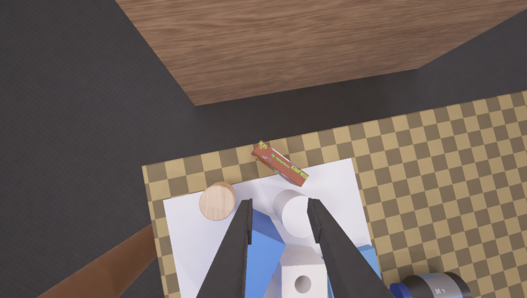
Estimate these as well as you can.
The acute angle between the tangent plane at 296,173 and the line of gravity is 90°.
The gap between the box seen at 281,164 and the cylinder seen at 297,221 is 0.4 inches.
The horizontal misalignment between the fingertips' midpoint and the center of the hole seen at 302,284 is 5.4 inches.
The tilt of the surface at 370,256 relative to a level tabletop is 0°.
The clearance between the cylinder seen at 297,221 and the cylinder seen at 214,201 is 2.3 inches.
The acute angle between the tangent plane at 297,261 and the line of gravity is 0°.
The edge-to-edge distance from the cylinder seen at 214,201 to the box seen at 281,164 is 2.2 inches.
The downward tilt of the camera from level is 82°.
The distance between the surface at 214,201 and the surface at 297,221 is 4.0 inches.
